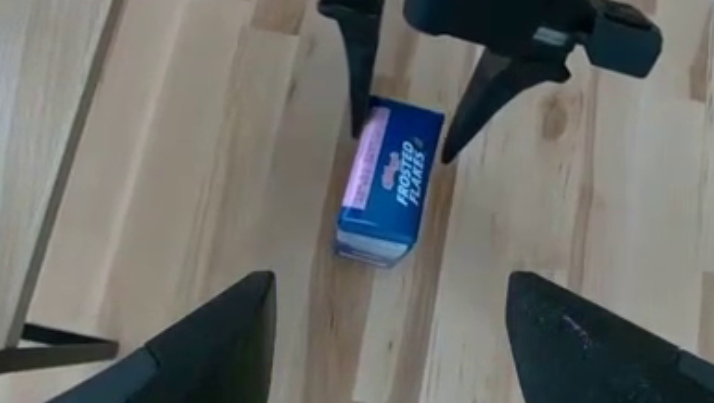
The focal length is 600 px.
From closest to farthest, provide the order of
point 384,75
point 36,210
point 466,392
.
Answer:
point 36,210 → point 466,392 → point 384,75

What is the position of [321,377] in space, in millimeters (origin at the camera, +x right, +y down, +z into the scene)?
(-24, 118, 403)

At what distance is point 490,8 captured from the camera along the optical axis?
234mm

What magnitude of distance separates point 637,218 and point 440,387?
186 millimetres

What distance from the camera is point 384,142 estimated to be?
0.31 meters

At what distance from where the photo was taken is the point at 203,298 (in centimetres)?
41.0

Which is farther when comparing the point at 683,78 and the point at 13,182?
the point at 683,78

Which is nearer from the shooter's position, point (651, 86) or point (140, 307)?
point (140, 307)

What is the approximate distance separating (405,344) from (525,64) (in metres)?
0.21

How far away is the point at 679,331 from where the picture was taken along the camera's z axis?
1.374 feet

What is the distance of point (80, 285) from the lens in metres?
0.41

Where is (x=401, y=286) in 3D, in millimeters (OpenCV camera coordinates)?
(31, 59, 418)

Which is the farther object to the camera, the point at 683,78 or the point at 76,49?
the point at 683,78

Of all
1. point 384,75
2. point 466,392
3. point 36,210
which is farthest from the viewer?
point 384,75

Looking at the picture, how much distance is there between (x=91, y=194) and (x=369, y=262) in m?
0.20

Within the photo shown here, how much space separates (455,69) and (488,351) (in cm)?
20.6

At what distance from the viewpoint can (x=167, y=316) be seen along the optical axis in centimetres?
40.7

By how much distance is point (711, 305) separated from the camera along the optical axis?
0.42m

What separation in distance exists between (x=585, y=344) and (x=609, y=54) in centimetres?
21.7

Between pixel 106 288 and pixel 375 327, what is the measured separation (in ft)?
0.61

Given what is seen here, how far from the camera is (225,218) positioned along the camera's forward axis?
42.2 centimetres

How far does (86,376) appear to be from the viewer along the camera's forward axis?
1.299 feet

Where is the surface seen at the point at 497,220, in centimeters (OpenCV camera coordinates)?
(10.0, 1.3, 43.0)
